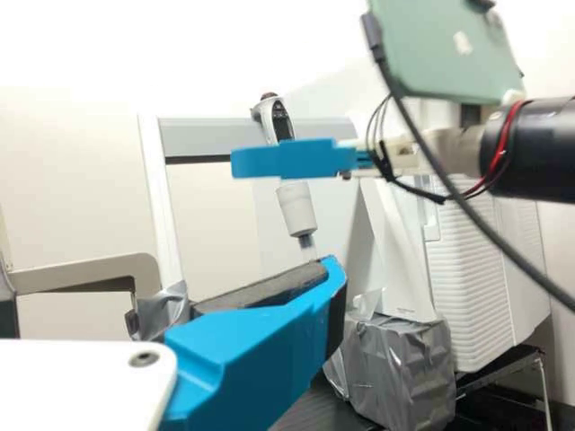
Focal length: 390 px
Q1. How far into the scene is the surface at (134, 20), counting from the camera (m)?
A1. ~0.891 meters.

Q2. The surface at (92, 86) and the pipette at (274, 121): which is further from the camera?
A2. The surface at (92, 86).

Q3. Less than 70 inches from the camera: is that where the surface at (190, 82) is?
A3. Yes.

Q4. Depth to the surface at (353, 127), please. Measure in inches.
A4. ~21.6 inches.

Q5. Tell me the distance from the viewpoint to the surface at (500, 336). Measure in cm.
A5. ~54.9 centimeters.

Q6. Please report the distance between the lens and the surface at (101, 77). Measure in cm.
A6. ~85.3 centimeters.

